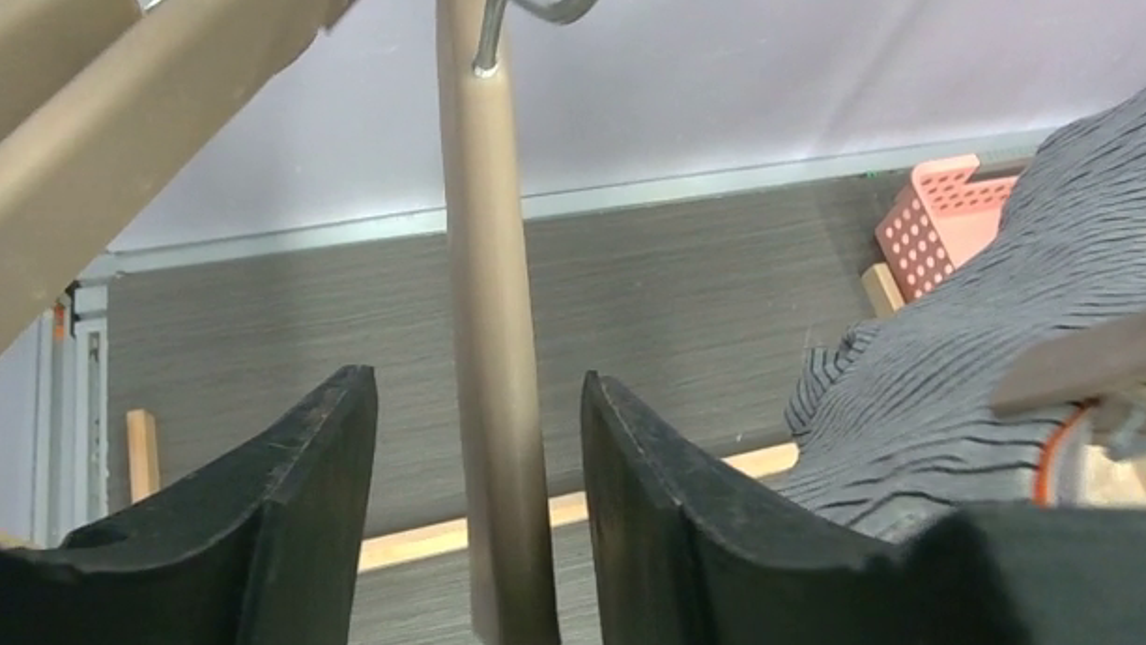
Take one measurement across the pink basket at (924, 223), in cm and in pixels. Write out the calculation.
Actual span ≈ 11.8 cm
Opposite edges: (899, 288), (979, 163)
Span in pixels = sqrt((979 - 899)^2 + (288 - 163)^2) = 148 px
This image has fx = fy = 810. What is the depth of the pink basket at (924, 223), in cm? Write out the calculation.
Depth = focal length * actual span / span in pixels = 810 * 11.8 / 148 = 64.6 cm
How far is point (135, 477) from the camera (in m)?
0.56
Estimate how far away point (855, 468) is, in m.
0.23
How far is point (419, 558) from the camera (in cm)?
56.4
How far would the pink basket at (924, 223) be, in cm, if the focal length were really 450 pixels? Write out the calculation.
Depth = focal length * actual span / span in pixels = 450 * 11.8 / 148 = 35.9 cm
